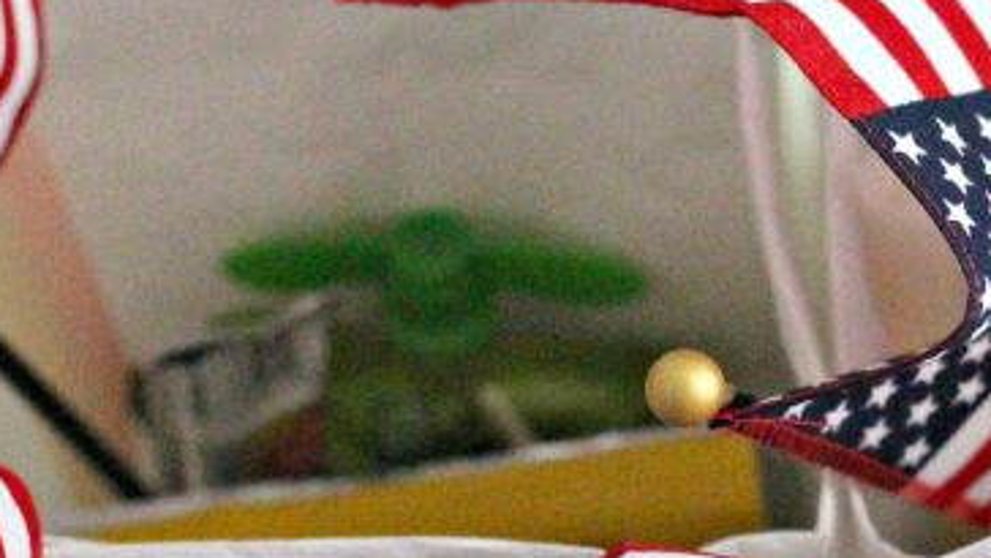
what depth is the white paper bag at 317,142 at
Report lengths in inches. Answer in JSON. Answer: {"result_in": 27.0}
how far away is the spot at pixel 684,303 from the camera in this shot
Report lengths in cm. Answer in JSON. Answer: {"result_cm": 70.0}
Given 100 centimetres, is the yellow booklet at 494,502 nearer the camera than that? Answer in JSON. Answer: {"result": true}
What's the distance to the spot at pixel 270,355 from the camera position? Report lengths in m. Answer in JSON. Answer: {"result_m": 0.681}
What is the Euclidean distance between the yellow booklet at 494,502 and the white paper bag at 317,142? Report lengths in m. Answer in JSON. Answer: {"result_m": 0.073}
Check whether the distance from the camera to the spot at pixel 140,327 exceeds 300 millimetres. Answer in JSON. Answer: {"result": true}
